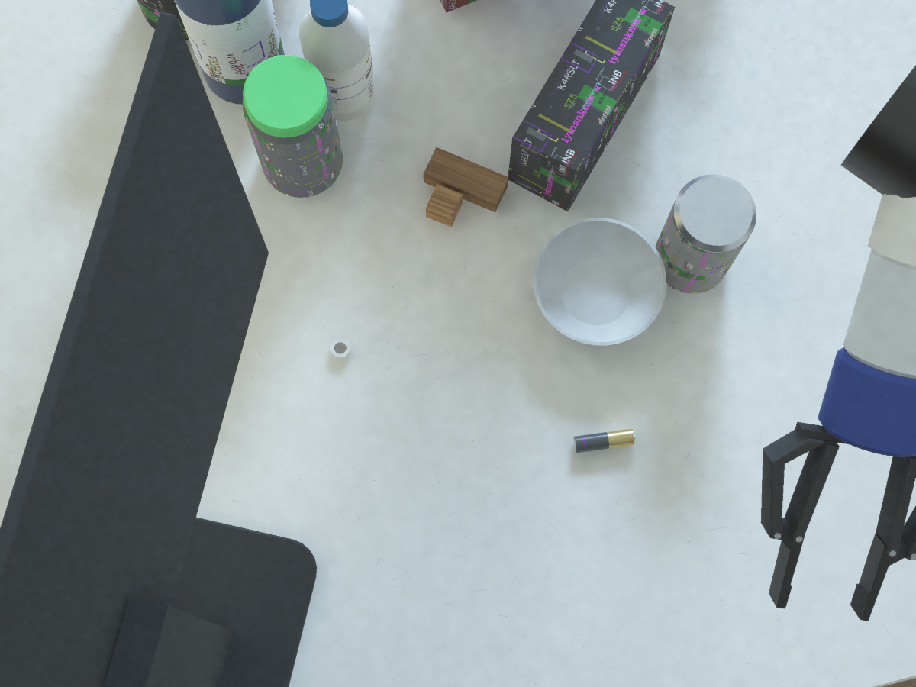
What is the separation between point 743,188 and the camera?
3.655ft

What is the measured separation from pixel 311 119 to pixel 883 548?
0.54 metres

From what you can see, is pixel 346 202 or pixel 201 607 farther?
pixel 346 202

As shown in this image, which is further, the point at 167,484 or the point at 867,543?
the point at 867,543

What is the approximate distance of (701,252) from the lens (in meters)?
1.11

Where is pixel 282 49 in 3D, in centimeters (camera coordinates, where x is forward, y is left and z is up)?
(124.5, 15.7, 26.3)

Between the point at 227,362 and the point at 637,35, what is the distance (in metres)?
0.45

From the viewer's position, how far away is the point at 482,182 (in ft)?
4.00

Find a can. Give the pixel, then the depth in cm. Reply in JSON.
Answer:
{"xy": [705, 232], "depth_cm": 110.2}

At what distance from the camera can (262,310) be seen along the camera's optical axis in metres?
1.21

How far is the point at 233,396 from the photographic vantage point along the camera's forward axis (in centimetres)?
119.0

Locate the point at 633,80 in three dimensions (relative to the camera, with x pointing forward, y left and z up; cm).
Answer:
(117.5, -14.8, 22.2)

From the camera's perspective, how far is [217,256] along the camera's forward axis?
35.81 inches

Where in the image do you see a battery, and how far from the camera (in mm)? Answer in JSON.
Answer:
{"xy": [604, 440], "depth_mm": 1168}

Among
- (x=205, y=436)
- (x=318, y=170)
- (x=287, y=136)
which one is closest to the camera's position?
(x=205, y=436)

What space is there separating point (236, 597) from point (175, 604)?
0.05 m

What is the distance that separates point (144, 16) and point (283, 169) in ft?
0.75

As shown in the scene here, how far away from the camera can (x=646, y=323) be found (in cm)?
117.1

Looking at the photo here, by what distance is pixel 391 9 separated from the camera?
1285 millimetres
